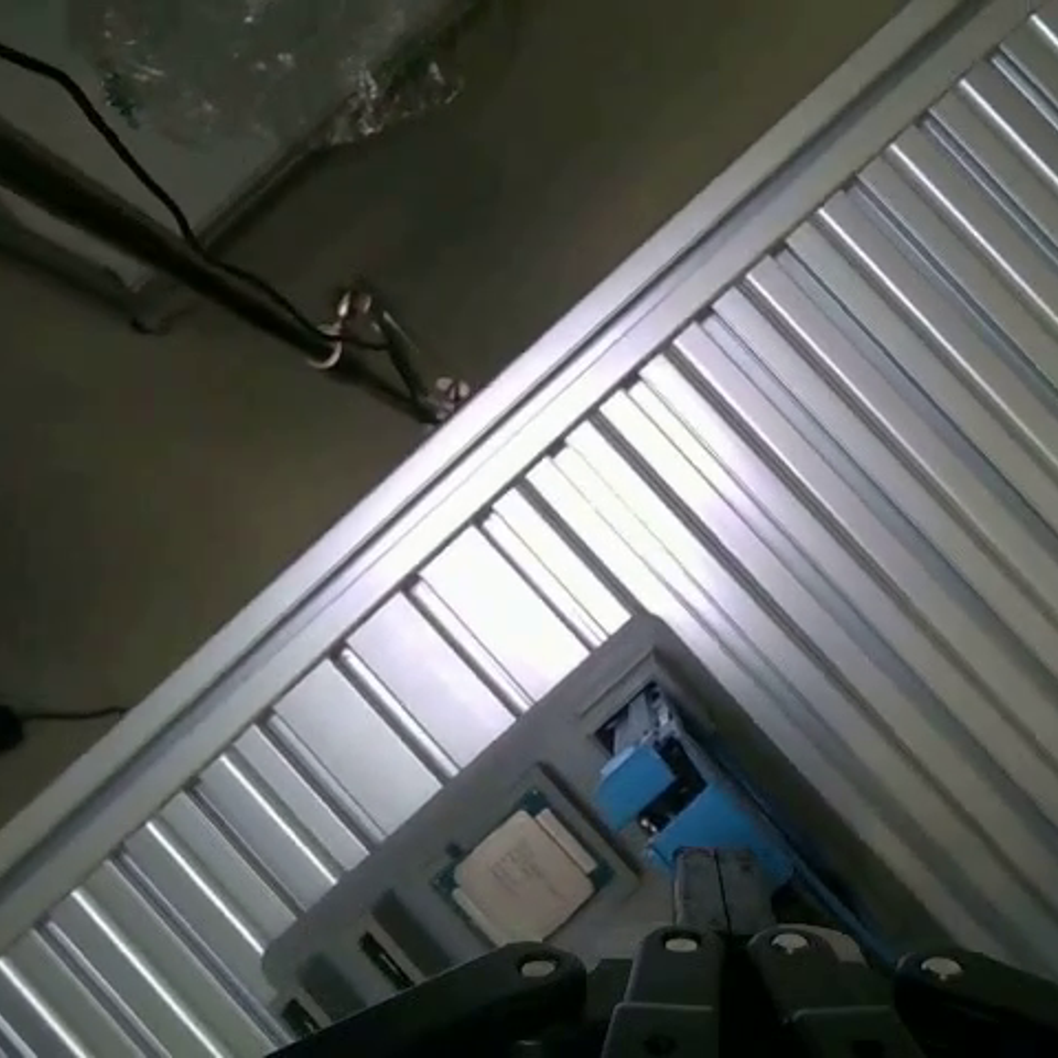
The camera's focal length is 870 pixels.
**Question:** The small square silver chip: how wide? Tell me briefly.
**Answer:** It measures about 50 mm.

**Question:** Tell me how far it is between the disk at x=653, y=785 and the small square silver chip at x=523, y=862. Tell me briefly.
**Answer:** Close to 161 mm.

